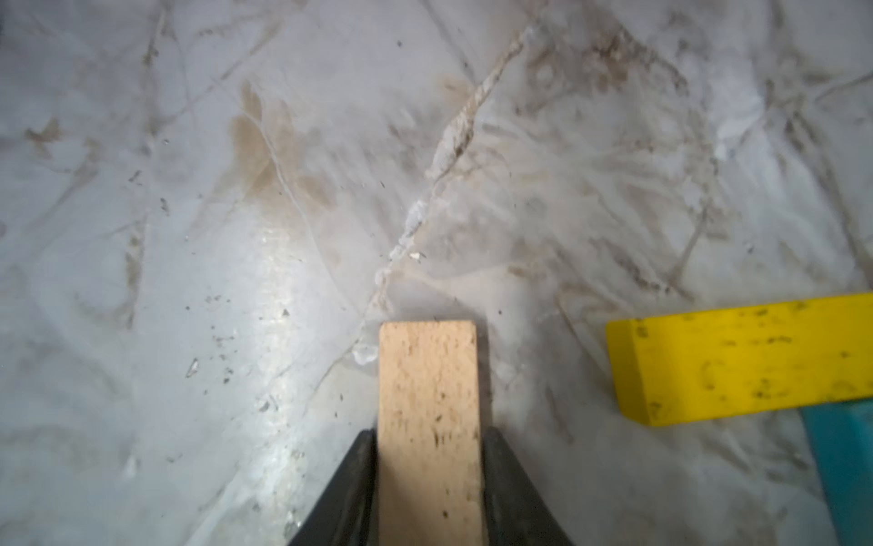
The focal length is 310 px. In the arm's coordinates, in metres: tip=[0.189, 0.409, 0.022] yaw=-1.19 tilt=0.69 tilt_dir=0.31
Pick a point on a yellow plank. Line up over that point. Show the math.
Yellow plank: pixel (737, 360)
Going straight down, the gripper lands at: (432, 445)
Gap right in the image ≈ 0.093 m
Gap up in the image ≈ 0.024 m
Image right, in the arm's axes = (cos(yaw), sin(yaw)) = (cos(-1.19), sin(-1.19)) = (0.372, -0.928)
Image up, in the arm's axes = (-sin(yaw), cos(yaw)) = (0.928, 0.372)
Move = gap right × image right + gap up × image up = 0.093 × (0.372, -0.928) + 0.024 × (0.928, 0.372) = (0.057, -0.077) m
Target = tip + move = (0.189, 0.409) + (0.057, -0.077) = (0.246, 0.332) m
Distance to move = √(0.057² + (-0.077)²) = 0.096 m
Already lined up (within 0.02 m)? 0.096 ≥ 0.02, so no
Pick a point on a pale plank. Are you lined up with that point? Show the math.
Pale plank: pixel (428, 378)
Going straight down, the gripper lands at: (432, 445)
Gap right in the image ≈ -0.002 m
Gap up in the image ≈ 0.019 m
Image right, in the arm's axes = (cos(yaw), sin(yaw)) = (cos(-1.19), sin(-1.19)) = (0.372, -0.928)
Image up, in the arm's axes = (-sin(yaw), cos(yaw)) = (0.928, 0.372)
Move = gap right × image right + gap up × image up = -0.002 × (0.372, -0.928) + 0.019 × (0.928, 0.372) = (0.017, 0.009) m
Target = tip + move = (0.189, 0.409) + (0.017, 0.009) = (0.206, 0.418) m
Distance to move = √(0.017² + 0.009²) = 0.019 m
Lined up (within 0.02 m)? 0.019 < 0.02, so yes
